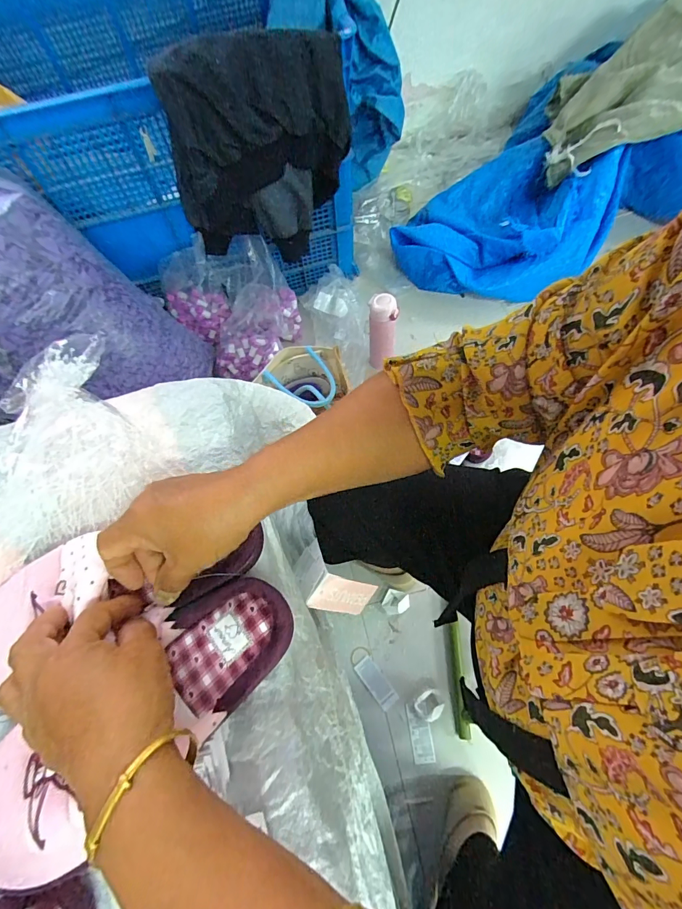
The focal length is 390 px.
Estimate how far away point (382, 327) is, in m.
0.946
